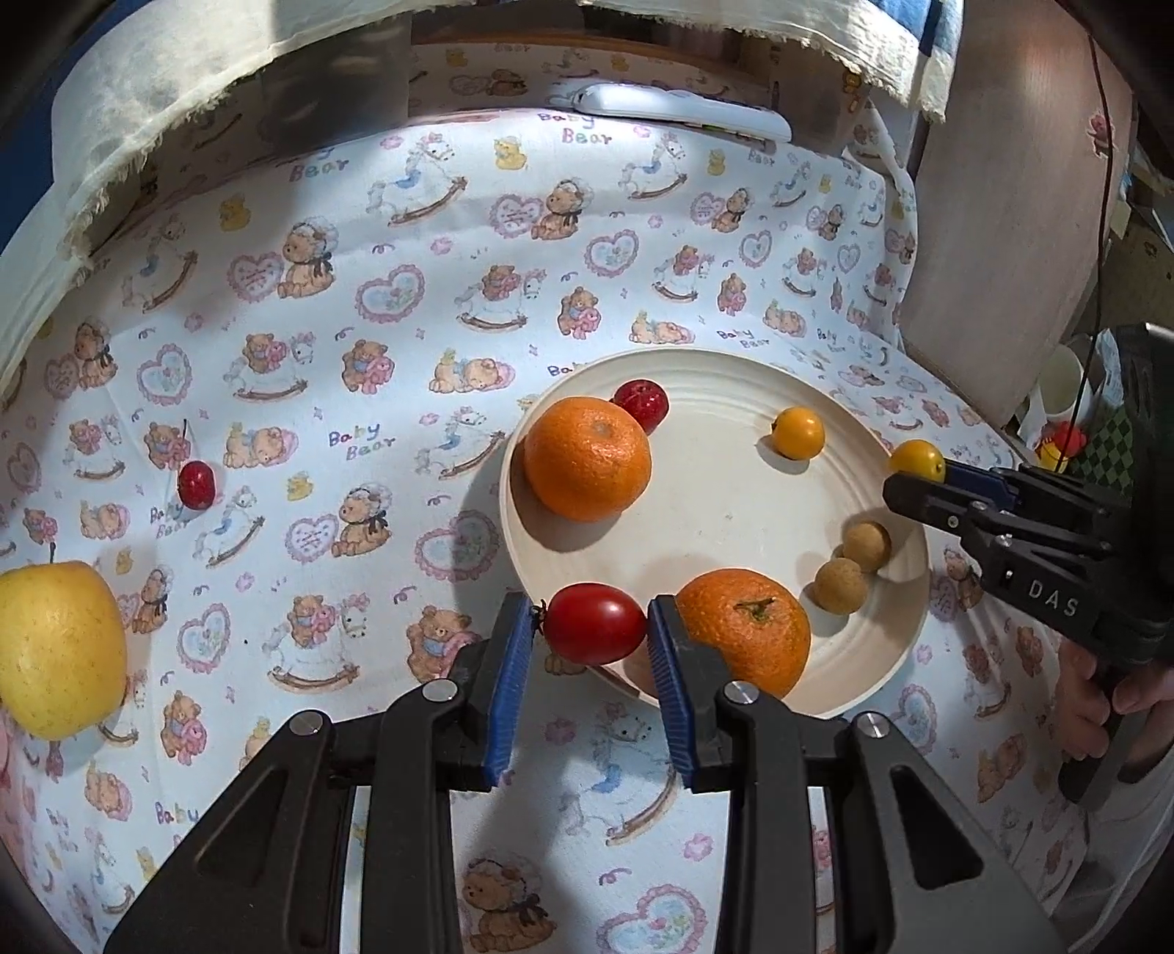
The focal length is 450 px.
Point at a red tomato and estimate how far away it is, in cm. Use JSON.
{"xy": [593, 624], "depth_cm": 11.4}
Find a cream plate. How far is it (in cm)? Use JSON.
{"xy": [705, 368], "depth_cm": 23.7}
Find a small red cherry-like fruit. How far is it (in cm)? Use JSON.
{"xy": [197, 485], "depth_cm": 16.8}
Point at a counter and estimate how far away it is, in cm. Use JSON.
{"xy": [412, 309], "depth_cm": 20.8}
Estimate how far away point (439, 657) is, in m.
0.151
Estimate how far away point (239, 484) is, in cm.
19.2
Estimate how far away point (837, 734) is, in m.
0.067
